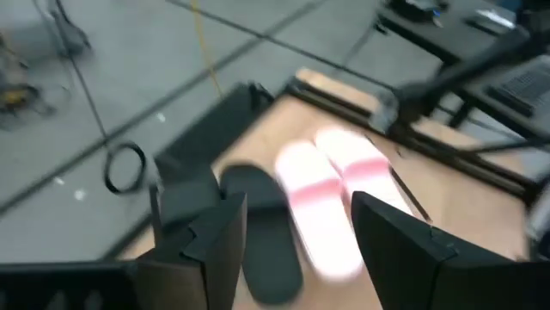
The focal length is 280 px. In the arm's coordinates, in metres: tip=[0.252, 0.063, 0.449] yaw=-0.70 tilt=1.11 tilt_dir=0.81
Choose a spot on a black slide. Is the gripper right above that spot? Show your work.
Black slide: pixel (271, 269)
Going straight down, the gripper lands: below the image
Offset right in the image ≈ 0.016 m
Offset up in the image ≈ 0.085 m
Image right, in the arm's axes = (cos(yaw), sin(yaw)) = (cos(-0.70), sin(-0.70)) = (0.765, -0.644)
Image up, in the arm's axes = (-sin(yaw), cos(yaw)) = (0.644, 0.765)
Move = offset right × image right + offset up × image up = 0.016 × (0.765, -0.644) + 0.085 × (0.644, 0.765) = (0.067, 0.055) m
New position = tip + move = (0.252, 0.063) + (0.067, 0.055) = (0.319, 0.118) m
Length of the move = √(0.067² + 0.055²) = 0.087 m
Lined up (within 0.02 m)? 0.087 ≥ 0.02, so no
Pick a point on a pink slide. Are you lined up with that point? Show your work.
Pink slide: pixel (308, 176)
Going straight down, the gripper lands: below the image
Offset right in the image ≈ 0.069 m
Offset up in the image ≈ 0.228 m
Image right, in the arm's axes = (cos(yaw), sin(yaw)) = (cos(-0.70), sin(-0.70)) = (0.765, -0.644)
Image up, in the arm's axes = (-sin(yaw), cos(yaw)) = (0.644, 0.765)
Move = offset right × image right + offset up × image up = 0.069 × (0.765, -0.644) + 0.228 × (0.644, 0.765) = (0.200, 0.130) m
New position = tip + move = (0.252, 0.063) + (0.200, 0.130) = (0.452, 0.193) m
Length of the move = √(0.200² + 0.130²) = 0.239 m
Lined up (within 0.02 m)? 0.239 ≥ 0.02, so no
